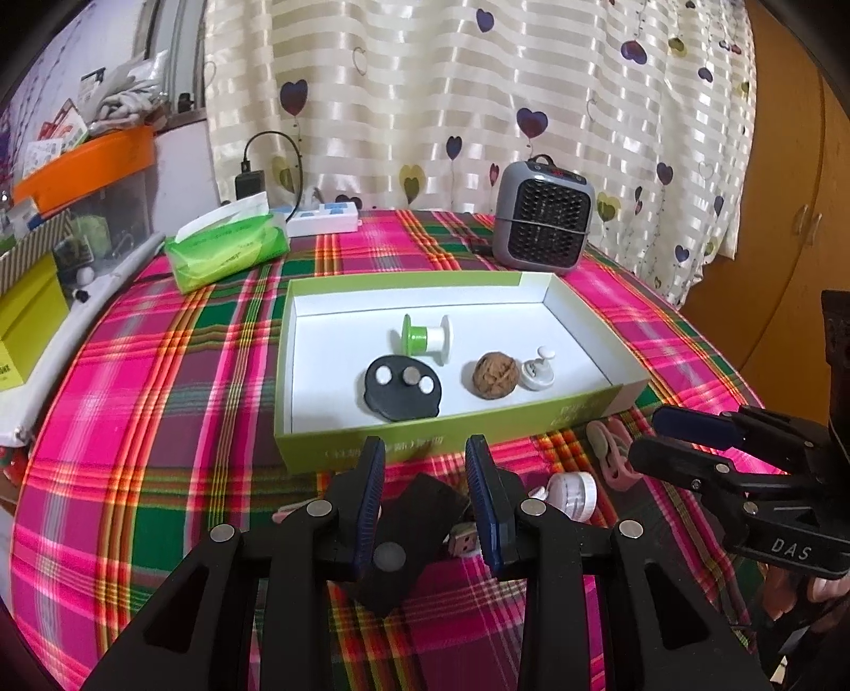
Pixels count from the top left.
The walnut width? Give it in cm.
3

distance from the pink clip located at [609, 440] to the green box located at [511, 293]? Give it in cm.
17

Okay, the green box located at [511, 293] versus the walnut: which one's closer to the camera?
walnut

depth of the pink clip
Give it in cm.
17

